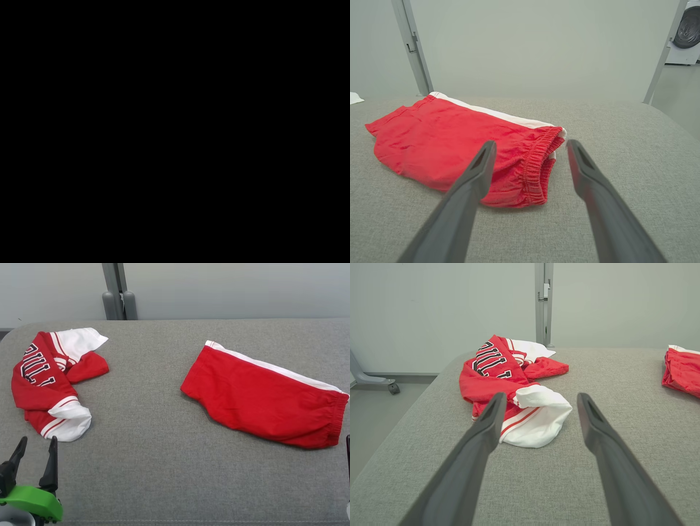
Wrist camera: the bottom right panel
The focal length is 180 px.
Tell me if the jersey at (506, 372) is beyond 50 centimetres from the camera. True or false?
False.
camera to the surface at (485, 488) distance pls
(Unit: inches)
That's 7.8 inches.
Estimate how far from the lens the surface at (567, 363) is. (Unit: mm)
374 millimetres from the camera.
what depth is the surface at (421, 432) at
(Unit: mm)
270 millimetres, roughly.
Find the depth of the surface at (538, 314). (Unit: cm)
68.0 centimetres.
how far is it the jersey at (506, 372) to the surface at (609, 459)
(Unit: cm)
The distance is about 25.8 centimetres.
